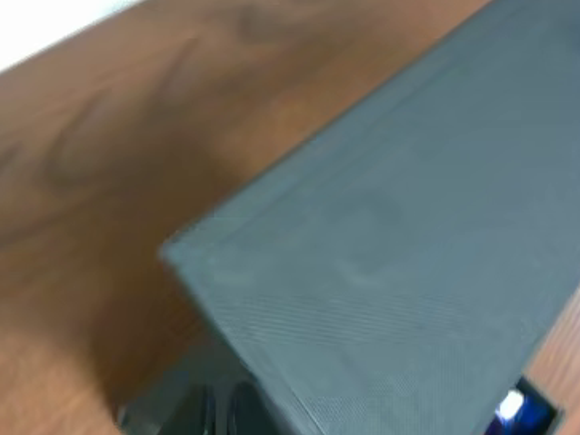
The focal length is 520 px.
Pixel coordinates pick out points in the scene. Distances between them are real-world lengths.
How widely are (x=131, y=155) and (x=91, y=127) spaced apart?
42 mm

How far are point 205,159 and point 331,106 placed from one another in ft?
0.472

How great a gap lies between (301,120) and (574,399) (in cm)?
32.2

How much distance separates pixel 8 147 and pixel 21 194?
43 millimetres

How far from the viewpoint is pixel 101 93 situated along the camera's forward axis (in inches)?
16.77

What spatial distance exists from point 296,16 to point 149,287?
335mm

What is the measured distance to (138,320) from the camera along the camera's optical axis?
0.351 metres

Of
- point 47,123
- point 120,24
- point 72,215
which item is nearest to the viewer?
point 72,215

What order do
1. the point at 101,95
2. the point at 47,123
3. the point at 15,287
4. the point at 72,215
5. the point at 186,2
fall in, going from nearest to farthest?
the point at 15,287
the point at 72,215
the point at 47,123
the point at 101,95
the point at 186,2

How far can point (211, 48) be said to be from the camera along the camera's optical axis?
1.609 ft

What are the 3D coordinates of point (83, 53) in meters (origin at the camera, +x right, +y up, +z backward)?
(-0.182, 0.145, -0.440)

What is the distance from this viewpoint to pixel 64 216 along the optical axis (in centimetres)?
36.7

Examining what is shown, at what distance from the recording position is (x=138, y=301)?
14.07 inches

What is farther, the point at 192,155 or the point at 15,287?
the point at 192,155

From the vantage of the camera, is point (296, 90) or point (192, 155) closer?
point (192, 155)

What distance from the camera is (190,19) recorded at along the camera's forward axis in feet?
1.635

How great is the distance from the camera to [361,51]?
556 mm

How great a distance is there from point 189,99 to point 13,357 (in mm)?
256

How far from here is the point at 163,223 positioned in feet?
1.287

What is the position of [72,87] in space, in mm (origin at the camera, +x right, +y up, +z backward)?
(-184, 111, -420)

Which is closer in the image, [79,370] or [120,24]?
[79,370]

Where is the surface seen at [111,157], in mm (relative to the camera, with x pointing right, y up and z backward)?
(-144, 48, -402)

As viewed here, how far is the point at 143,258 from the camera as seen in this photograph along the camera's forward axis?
0.374m
